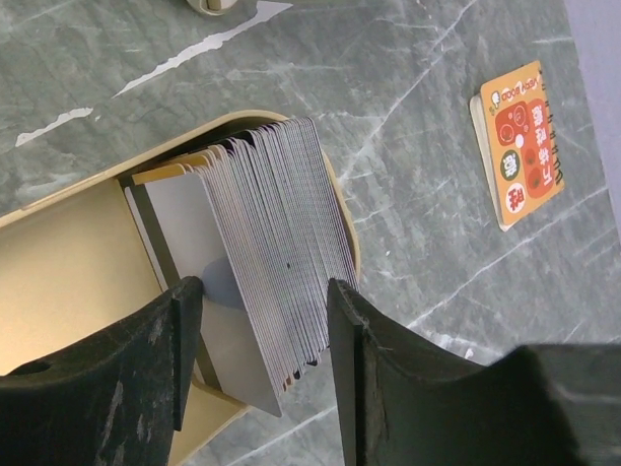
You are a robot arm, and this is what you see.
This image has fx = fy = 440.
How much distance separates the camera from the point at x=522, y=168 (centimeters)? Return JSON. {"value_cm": 33.4}
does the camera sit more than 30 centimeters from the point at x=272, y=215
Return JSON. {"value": false}
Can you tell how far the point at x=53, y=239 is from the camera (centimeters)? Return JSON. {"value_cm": 15.8}
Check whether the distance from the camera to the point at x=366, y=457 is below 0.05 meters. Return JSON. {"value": false}
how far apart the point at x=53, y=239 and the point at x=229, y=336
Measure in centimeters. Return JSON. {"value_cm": 7.6}
